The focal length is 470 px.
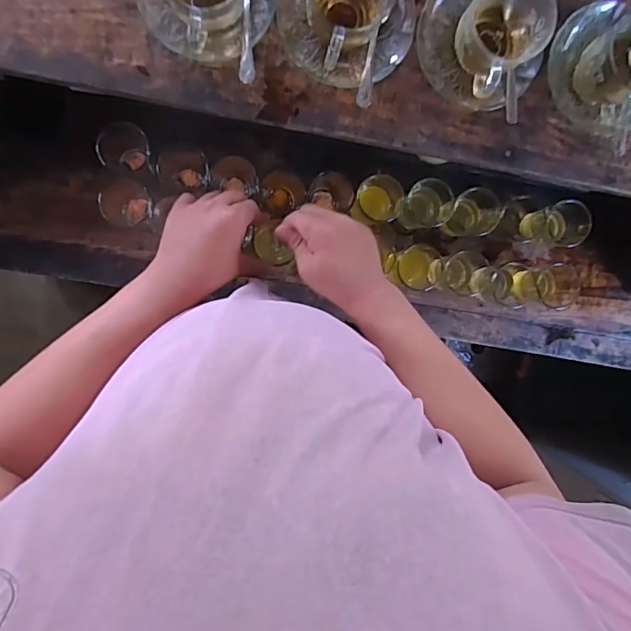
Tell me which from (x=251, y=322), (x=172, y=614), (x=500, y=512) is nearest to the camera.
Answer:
(x=172, y=614)

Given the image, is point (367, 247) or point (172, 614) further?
point (367, 247)

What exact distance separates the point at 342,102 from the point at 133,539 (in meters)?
0.461

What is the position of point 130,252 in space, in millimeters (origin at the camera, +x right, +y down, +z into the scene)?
(-252, -86, 633)

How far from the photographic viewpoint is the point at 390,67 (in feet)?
1.650

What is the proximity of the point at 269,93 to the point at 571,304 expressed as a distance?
1.701 ft

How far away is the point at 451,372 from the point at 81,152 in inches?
20.96

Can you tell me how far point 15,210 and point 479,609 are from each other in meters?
0.665

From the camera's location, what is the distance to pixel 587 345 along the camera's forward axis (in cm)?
72.2

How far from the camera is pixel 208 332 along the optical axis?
38.7 cm

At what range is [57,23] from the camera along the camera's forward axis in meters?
0.472

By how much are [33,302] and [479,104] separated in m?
1.364

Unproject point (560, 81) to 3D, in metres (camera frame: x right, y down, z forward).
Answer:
(0.265, -0.255, 0.525)

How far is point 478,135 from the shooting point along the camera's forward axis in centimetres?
53.2

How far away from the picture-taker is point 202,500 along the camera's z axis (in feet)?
0.792

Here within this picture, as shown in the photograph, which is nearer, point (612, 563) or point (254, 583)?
point (254, 583)

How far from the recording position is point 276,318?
0.414 m

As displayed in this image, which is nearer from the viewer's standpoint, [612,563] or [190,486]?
[190,486]

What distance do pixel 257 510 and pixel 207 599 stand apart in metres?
0.050

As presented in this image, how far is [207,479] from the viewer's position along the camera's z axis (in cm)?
25.3

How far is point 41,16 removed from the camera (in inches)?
18.46

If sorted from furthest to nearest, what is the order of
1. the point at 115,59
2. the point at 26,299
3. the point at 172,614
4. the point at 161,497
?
the point at 26,299 > the point at 115,59 > the point at 161,497 > the point at 172,614

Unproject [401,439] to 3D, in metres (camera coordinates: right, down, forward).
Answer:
(0.058, 0.085, 0.326)
